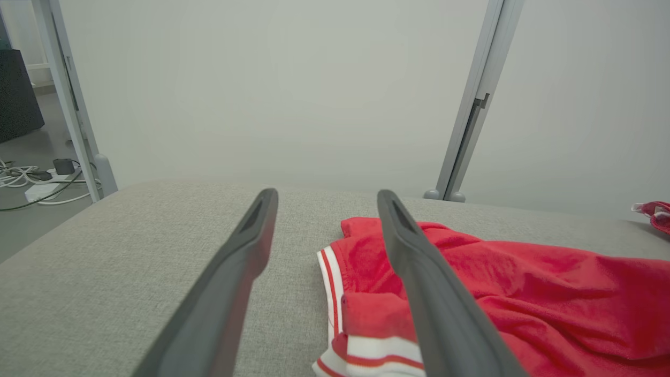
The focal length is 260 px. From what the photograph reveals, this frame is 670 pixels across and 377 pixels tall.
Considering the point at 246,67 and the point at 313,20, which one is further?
the point at 246,67

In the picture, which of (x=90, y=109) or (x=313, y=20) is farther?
(x=90, y=109)

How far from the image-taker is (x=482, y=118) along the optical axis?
2.062 ft

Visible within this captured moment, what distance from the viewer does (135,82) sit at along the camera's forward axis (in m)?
0.659

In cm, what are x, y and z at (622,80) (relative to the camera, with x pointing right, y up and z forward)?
(64.8, 24.3, 55.2)

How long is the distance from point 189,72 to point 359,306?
70.9 centimetres

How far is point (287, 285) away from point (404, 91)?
526 millimetres

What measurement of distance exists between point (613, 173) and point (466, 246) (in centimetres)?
74.6

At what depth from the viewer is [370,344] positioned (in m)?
0.138

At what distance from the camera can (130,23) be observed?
23.14 inches

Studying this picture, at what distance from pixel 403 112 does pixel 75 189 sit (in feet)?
4.226

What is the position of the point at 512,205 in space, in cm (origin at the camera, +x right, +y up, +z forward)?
(50.0, -4.8, 73.3)

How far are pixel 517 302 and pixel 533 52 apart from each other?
0.595m

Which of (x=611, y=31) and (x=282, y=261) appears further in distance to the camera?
(x=611, y=31)

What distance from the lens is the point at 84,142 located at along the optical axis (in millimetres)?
807

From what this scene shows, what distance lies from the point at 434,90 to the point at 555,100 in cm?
28.0

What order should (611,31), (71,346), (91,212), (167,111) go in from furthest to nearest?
(167,111) → (611,31) → (91,212) → (71,346)

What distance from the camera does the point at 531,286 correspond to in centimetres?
20.7

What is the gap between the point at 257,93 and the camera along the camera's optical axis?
64.5cm

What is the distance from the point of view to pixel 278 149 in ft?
2.338

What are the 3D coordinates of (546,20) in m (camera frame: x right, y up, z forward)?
(0.438, 0.348, 0.514)

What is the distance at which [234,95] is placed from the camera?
0.653 meters

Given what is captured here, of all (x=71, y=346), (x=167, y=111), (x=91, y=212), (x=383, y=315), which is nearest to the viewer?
(x=383, y=315)
